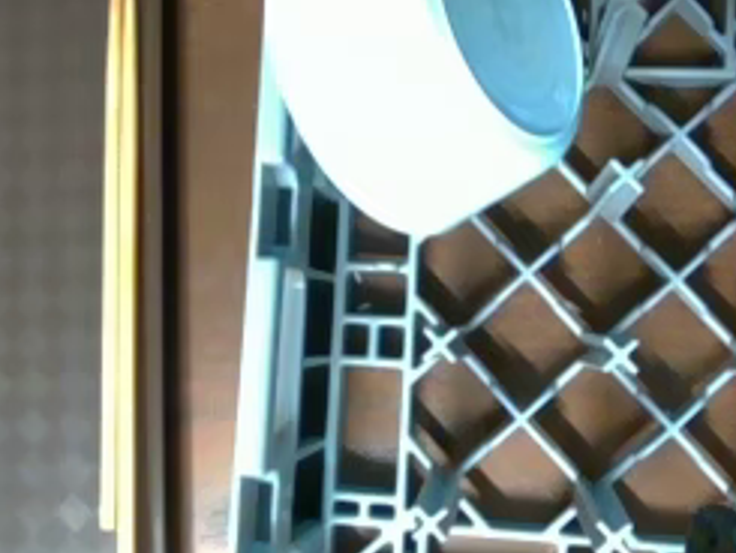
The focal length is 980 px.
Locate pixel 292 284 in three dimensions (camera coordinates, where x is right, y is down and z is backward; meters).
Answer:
(-0.025, 0.002, -0.317)

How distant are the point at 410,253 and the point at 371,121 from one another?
106 mm

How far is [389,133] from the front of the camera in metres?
0.277

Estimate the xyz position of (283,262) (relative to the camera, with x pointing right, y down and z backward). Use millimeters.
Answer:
(-27, -5, -307)

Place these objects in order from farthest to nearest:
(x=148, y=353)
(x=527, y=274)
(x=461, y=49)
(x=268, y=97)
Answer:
1. (x=148, y=353)
2. (x=527, y=274)
3. (x=268, y=97)
4. (x=461, y=49)

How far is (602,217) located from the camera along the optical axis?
1.195ft

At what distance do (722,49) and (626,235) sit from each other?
0.078 meters

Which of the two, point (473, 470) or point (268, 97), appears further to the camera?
point (473, 470)

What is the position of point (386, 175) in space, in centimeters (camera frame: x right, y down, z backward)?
(0.5, -3.0, -28.6)

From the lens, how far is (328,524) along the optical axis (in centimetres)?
37.2

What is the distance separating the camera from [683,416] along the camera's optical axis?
35.3cm

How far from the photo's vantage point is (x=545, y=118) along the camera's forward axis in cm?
29.7

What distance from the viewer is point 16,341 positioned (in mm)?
407

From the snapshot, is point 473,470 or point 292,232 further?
point 473,470

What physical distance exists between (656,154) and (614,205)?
3.1 cm

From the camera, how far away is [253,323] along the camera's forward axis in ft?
0.970

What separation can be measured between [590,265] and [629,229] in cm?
2.0

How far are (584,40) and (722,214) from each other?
0.084 metres

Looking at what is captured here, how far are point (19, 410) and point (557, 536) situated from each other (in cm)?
22.2

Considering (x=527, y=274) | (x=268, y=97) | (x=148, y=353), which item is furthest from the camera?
(x=148, y=353)

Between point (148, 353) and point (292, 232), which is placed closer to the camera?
point (292, 232)

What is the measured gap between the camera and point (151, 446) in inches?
15.40

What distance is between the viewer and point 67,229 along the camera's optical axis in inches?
16.00
